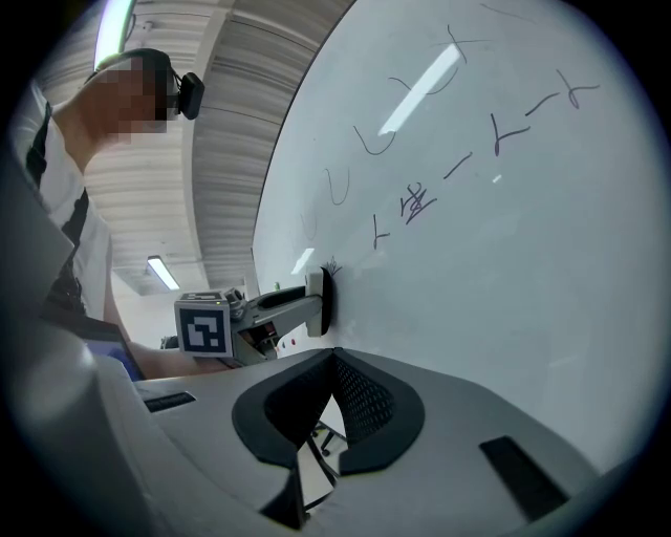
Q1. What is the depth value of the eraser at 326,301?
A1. Estimated at 254 millimeters.

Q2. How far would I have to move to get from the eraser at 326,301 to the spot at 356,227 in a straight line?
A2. Around 128 millimeters, point to point.

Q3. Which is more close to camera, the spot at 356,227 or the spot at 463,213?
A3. The spot at 463,213.

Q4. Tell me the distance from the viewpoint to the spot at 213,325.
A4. About 149 millimeters.

